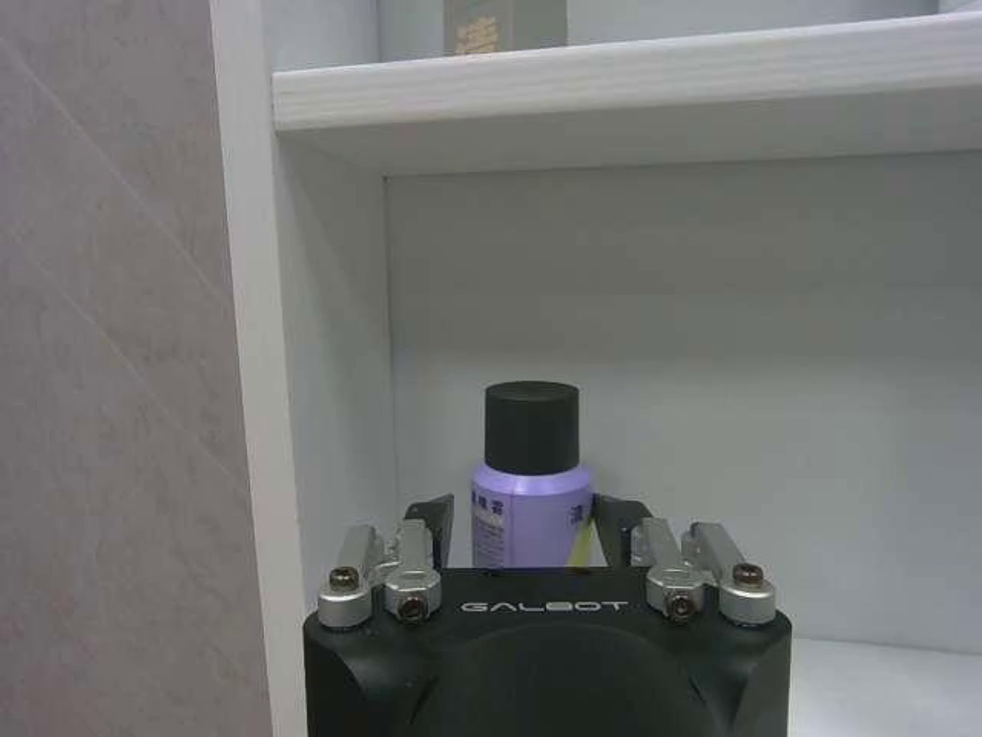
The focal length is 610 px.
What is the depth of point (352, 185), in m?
0.241
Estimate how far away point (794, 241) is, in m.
0.246
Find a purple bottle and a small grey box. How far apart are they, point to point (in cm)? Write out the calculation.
Purple bottle: at (530, 487), depth ~ 20.5 cm
Small grey box: at (479, 26), depth ~ 20.2 cm
Offset in the image plane ~ 15.7 cm
Depth offset = 20.5 - 20.2 = 0.3 cm
Distance = sqrt(offset in the image plane**2 + depth offset**2) = sqrt(15.7**2 + 0.3**2) = 15.7 cm
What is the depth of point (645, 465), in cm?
27.5
